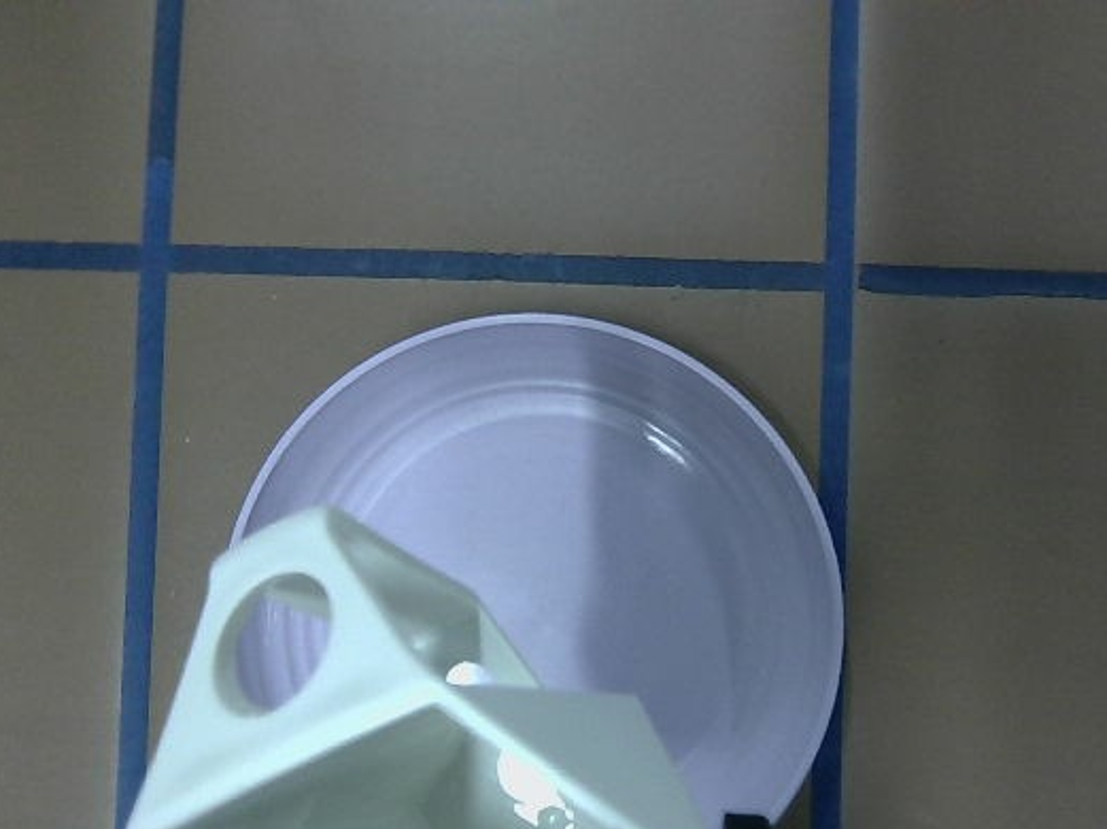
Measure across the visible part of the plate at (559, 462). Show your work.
Real size ≈ 18.4 cm
Edge pixels: (345, 376), (837, 676)
Size in the image = √((837 − 345)² + (676 − 376)²) = 576 px
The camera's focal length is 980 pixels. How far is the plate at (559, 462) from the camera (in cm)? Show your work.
Depth = focal length × real size / size in the image = 980 × 18.4 / 576 = 31.3 cm
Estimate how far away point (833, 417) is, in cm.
33.9
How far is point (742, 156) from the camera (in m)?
0.342
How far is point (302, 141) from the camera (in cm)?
34.3
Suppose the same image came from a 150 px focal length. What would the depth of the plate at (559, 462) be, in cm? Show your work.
Depth = focal length × real size / size in the image = 150 × 18.4 / 576 = 4.8 cm
